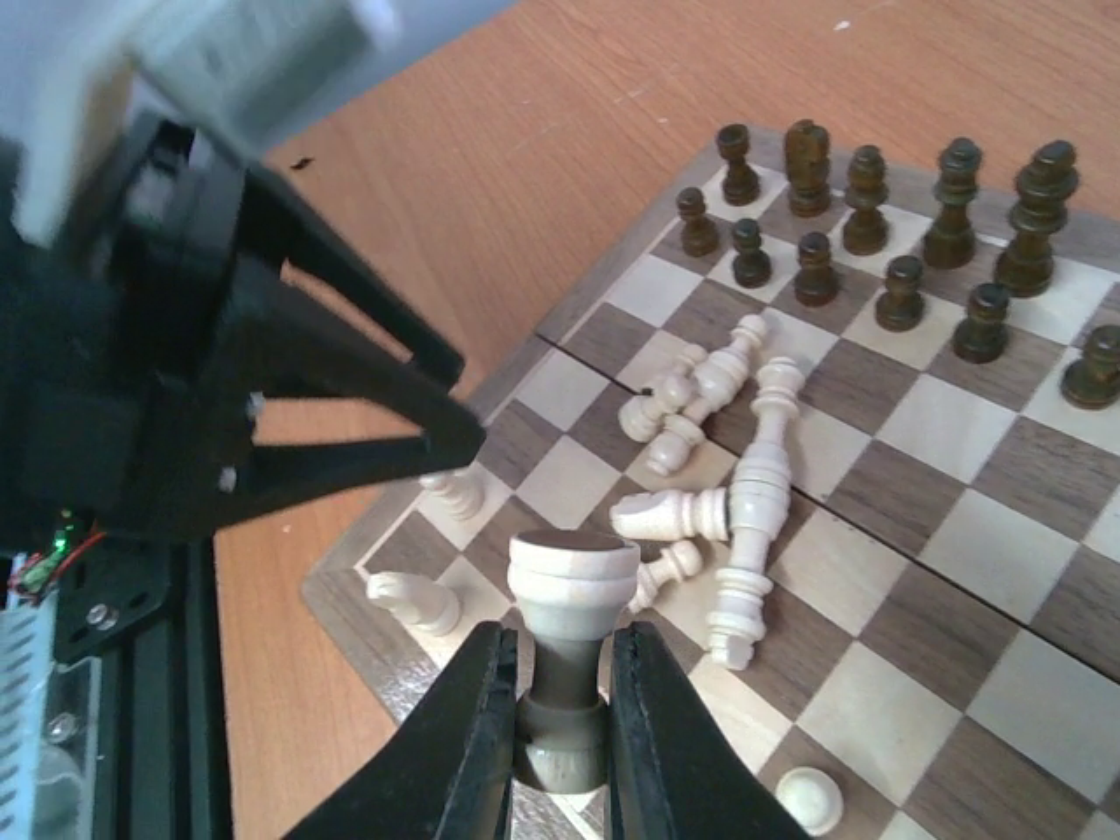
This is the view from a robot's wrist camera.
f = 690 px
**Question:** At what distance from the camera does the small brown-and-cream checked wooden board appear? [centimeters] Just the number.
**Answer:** 18.4

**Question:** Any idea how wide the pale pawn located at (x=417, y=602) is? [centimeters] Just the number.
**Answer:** 1.7

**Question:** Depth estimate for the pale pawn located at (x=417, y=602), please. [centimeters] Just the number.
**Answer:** 22.0

